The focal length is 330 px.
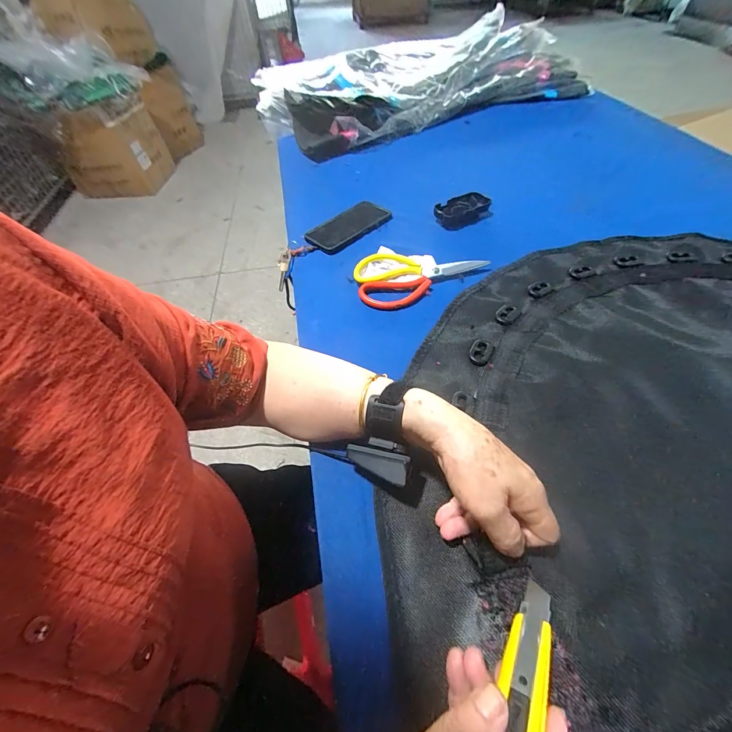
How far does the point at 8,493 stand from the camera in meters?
0.171

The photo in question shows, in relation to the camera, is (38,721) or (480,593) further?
(480,593)

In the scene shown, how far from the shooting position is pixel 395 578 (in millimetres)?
288

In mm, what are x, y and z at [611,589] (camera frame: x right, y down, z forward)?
(202, 184, 270)

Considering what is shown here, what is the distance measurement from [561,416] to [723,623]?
191 mm

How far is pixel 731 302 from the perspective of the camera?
0.468 meters

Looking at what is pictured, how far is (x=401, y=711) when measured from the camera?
0.754 ft

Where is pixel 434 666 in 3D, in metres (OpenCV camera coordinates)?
(0.052, 0.225, 0.246)

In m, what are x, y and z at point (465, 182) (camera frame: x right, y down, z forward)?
(0.284, -0.526, 0.940)

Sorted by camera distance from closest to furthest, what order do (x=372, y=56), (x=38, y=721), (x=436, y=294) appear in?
(x=38, y=721) → (x=436, y=294) → (x=372, y=56)

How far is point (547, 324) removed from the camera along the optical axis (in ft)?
1.482

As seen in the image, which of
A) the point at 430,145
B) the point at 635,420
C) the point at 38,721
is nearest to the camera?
the point at 38,721

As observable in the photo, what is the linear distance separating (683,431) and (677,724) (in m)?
0.242

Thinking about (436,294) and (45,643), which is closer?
(45,643)

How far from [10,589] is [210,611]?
18.6 cm

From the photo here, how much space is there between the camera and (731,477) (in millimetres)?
310

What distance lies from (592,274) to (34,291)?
642 mm

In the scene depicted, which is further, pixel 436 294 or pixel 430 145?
pixel 430 145

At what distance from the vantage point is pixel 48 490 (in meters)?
0.189

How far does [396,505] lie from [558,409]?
0.686ft

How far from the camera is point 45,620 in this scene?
178 millimetres

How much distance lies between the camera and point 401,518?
0.315m

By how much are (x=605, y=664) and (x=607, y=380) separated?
27.3cm
